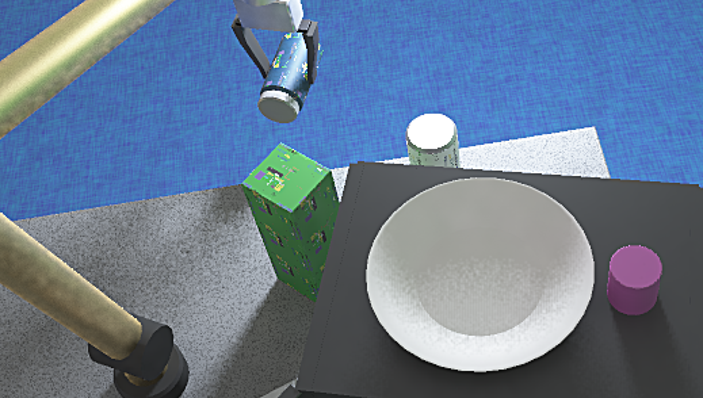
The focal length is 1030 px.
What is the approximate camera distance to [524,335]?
0.893 m

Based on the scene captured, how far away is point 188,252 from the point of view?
1.407m

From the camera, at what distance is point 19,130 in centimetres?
279.3

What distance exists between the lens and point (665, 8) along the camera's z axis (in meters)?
2.720

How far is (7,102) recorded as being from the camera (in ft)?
2.904

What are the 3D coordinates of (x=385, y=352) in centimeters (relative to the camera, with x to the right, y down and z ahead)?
(3.0, 13.6, 91.4)

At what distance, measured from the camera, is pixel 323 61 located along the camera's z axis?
278.4 cm

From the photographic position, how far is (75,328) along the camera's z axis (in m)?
1.089

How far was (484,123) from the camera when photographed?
2.580 meters

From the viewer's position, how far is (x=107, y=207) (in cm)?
147.3
